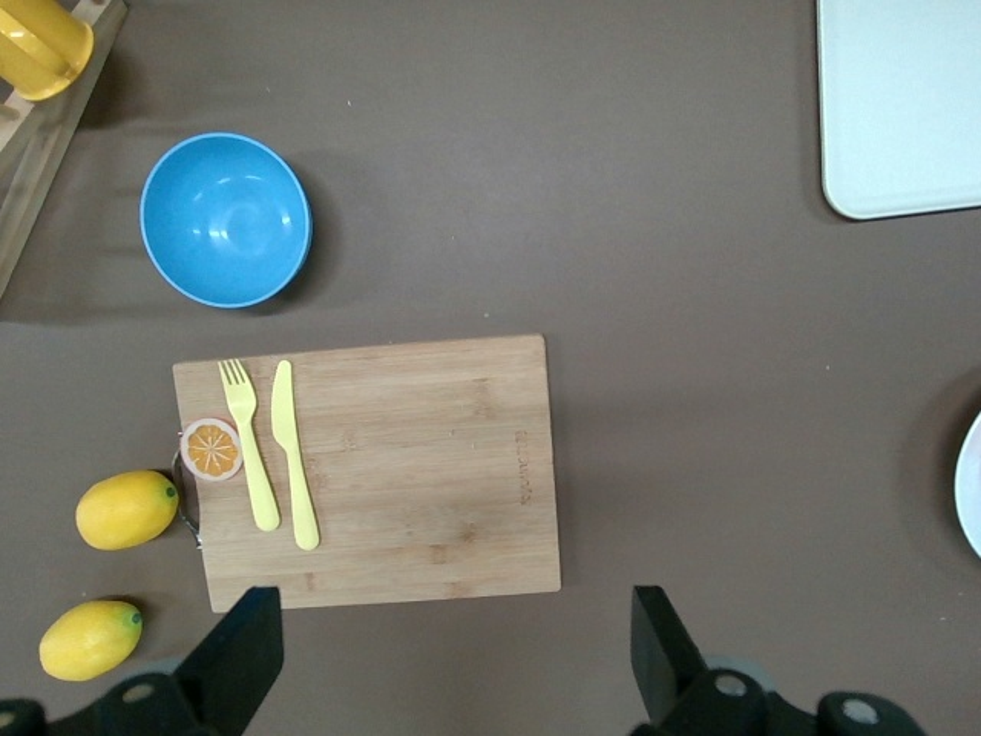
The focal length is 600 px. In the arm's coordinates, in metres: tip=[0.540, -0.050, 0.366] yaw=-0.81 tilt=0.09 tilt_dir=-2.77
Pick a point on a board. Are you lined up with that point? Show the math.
Board: at (416, 462)
Going straight down, the gripper lands at: (498, 373)
Offset right in the image ~ -0.076 m
Offset up in the image ~ -0.080 m
Image right, in the arm's axes = (cos(yaw), sin(yaw)) = (cos(-0.81), sin(-0.81)) = (0.689, -0.724)
Image up, in the arm's axes = (-sin(yaw), cos(yaw)) = (0.724, 0.689)
Move = offset right * image right + offset up * image up = -0.076 * (0.689, -0.724) + (-0.080) * (0.724, 0.689) = (-0.110, 0.000) m
Target = tip + move = (0.540, -0.050) + (-0.110, 0.000) = (0.430, -0.050) m
Length of the move = sqrt((-0.110)**2 + 0.000**2) = 0.110 m
Lined up (within 0.02 m)? 0.110 >= 0.02, so no
